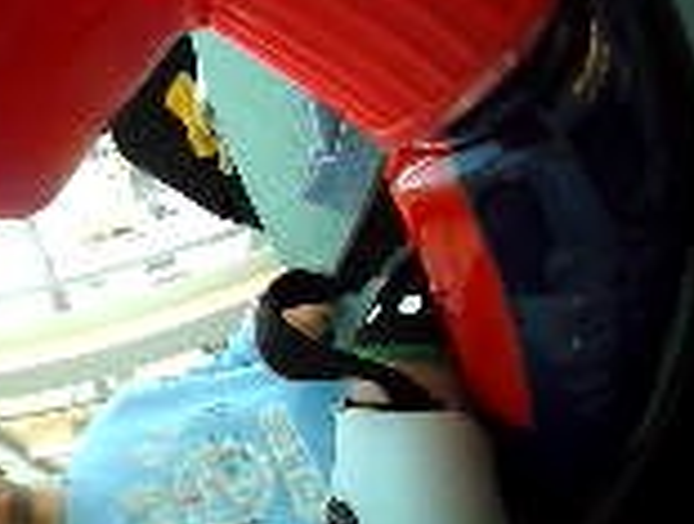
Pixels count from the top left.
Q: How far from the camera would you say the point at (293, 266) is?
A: around 43.6 centimeters
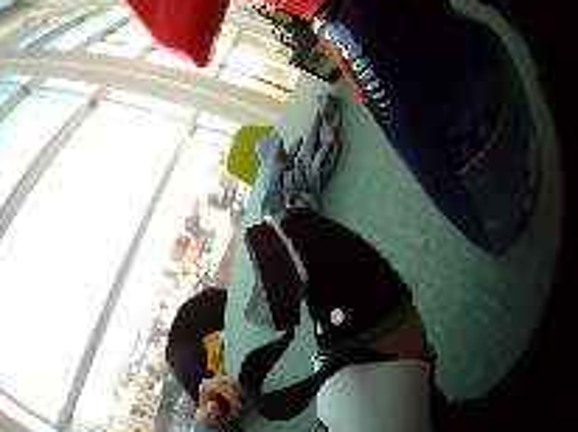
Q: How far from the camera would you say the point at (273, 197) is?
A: around 45.7 centimeters
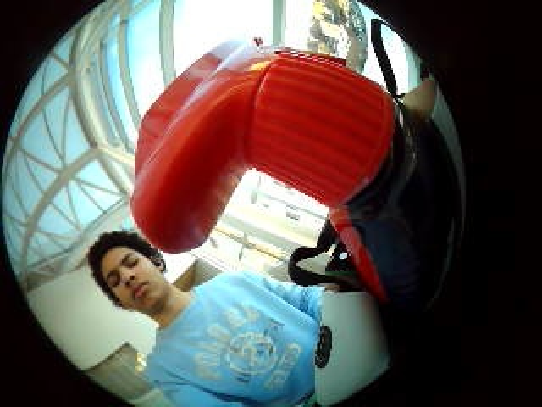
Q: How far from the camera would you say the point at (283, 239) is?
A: around 133.6 centimeters
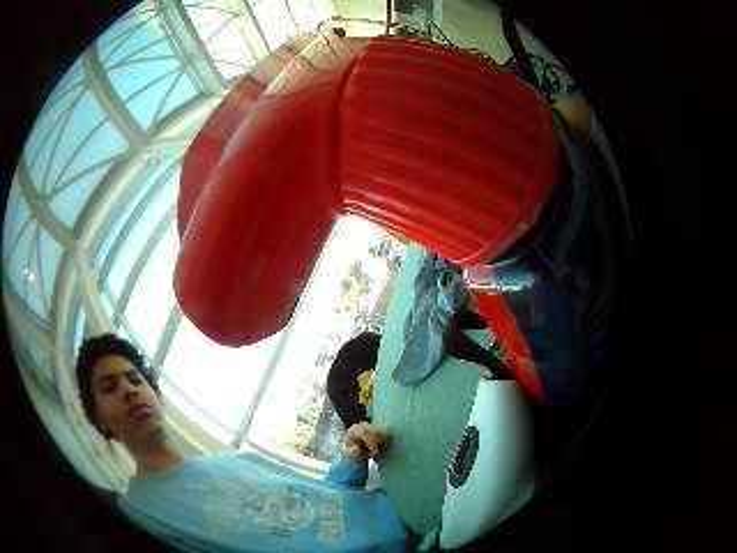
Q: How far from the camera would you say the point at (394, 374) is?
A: around 31.7 centimeters
